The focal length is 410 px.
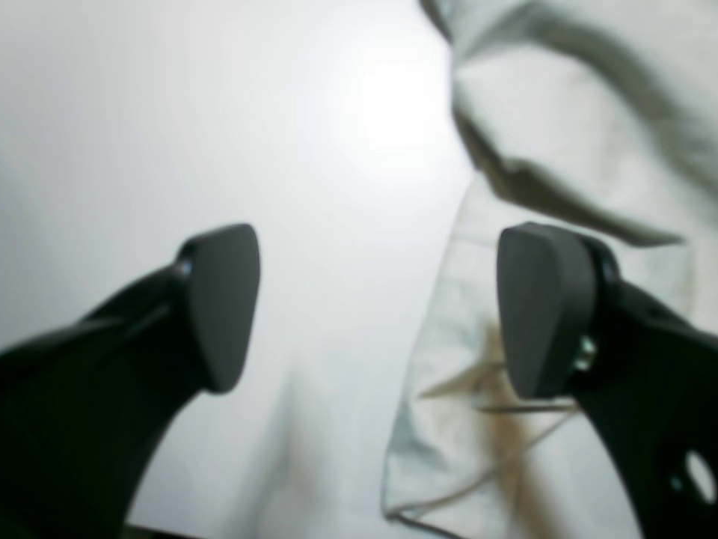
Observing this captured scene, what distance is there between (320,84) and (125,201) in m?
0.12

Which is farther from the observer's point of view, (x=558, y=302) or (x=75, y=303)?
(x=75, y=303)

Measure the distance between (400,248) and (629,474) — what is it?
0.13 meters

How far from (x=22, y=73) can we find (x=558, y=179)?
11.55 inches

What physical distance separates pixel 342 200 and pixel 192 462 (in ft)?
0.48

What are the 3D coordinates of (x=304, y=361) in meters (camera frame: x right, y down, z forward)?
(-0.025, 0.044, 0.195)

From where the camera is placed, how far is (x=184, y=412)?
204 millimetres

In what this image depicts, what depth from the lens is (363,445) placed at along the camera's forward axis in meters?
0.19

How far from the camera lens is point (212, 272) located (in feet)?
0.28

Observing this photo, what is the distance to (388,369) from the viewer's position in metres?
0.19

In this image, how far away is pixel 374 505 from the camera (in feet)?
0.60

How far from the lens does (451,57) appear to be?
7.61 inches

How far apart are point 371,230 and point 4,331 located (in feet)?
0.67

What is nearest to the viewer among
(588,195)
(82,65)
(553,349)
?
(553,349)

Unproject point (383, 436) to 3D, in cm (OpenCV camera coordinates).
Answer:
(1.1, 7.6, 18.5)

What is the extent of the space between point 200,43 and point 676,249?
250 mm

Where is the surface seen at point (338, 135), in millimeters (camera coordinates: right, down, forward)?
(-10, -66, 201)

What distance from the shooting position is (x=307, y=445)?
0.19 metres

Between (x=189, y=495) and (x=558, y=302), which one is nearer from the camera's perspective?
(x=558, y=302)

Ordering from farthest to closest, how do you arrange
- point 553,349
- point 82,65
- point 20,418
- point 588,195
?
point 82,65
point 588,195
point 553,349
point 20,418

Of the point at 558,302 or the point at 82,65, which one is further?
the point at 82,65

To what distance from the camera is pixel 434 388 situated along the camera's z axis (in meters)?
0.18

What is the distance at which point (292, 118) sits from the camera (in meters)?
0.21
